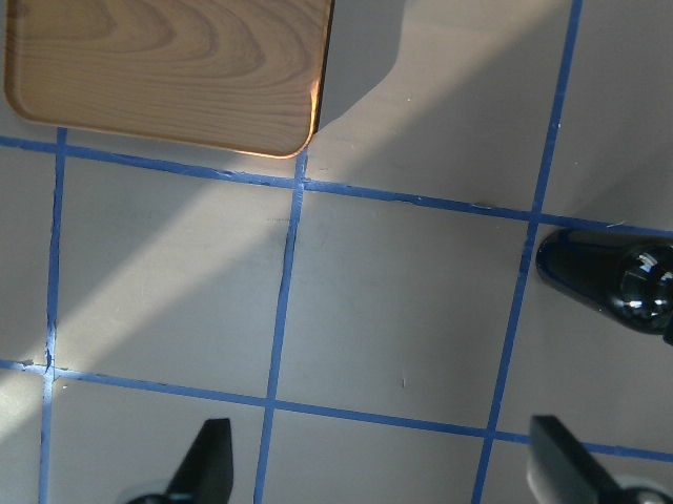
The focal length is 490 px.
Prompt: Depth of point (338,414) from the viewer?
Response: About 52.6 centimetres.

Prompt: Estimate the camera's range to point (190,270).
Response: About 50.5 centimetres.

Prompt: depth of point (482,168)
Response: About 48.4 centimetres.

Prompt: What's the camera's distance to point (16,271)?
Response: About 50.8 centimetres.

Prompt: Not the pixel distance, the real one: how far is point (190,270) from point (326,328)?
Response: About 15.3 centimetres.

